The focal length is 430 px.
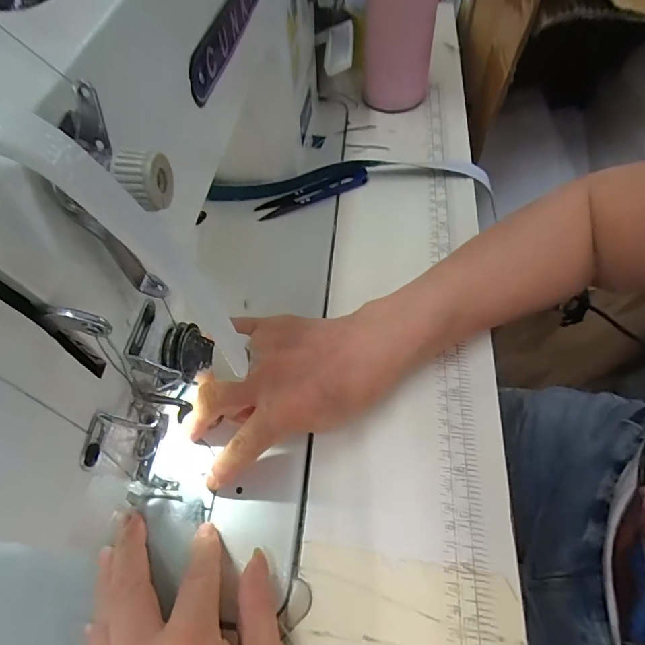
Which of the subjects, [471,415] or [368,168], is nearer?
[471,415]

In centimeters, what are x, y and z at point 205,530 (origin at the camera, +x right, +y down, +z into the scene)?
(-6.6, 11.9, 24.5)

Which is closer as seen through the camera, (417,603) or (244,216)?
(417,603)

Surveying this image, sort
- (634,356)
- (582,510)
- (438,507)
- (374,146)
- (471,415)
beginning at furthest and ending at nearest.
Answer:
(634,356)
(374,146)
(582,510)
(471,415)
(438,507)

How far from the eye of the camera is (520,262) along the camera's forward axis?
11.40 inches

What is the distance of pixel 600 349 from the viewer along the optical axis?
2.990ft

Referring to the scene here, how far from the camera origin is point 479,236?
1.038 ft

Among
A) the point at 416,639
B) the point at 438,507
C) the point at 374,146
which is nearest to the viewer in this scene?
the point at 416,639

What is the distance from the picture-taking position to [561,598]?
335mm

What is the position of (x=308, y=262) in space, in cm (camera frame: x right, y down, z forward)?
(-1.3, -5.5, 39.6)

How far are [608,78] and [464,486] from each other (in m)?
0.637

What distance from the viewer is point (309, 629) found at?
226mm

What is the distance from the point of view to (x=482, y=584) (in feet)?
0.765

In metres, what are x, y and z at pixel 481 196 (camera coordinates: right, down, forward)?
(0.154, -0.122, 0.418)

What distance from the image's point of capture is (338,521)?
0.832 feet

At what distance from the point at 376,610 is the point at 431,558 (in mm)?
41

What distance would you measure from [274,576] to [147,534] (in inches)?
2.91

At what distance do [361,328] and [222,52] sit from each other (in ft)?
0.521

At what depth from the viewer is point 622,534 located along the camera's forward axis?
11.85 inches

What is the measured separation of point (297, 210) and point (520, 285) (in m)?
0.199

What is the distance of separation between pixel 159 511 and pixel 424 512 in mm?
154

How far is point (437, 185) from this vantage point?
1.303 ft

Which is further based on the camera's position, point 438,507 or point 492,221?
point 492,221
